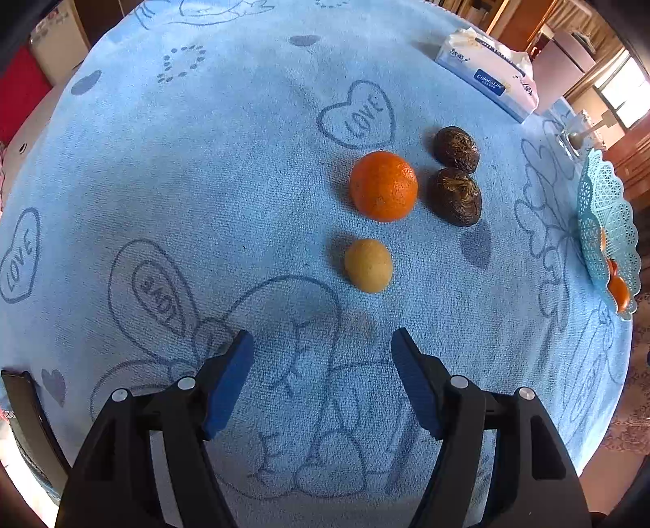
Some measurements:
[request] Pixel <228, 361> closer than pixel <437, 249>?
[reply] Yes
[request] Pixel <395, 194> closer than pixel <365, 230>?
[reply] Yes
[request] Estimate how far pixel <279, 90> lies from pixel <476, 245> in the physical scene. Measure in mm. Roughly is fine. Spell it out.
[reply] One hundred eighty-six millimetres
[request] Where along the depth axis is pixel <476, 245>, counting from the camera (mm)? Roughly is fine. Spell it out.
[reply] One hundred fifty-one millimetres
